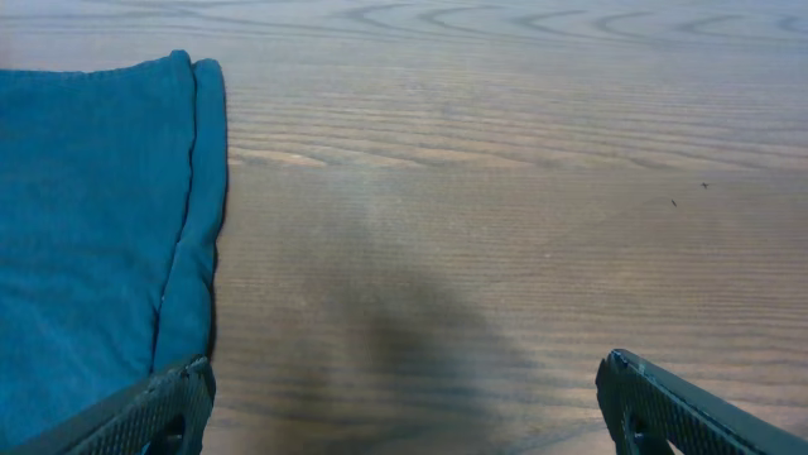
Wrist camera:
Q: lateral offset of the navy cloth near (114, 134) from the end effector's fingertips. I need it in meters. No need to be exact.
Around 0.22 m to the left.
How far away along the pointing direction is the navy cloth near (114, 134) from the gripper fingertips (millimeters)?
Approx. 231 mm.
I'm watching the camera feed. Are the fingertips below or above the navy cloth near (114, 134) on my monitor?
In the picture, the fingertips are below the navy cloth near (114, 134).
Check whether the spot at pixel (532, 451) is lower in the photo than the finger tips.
Yes.
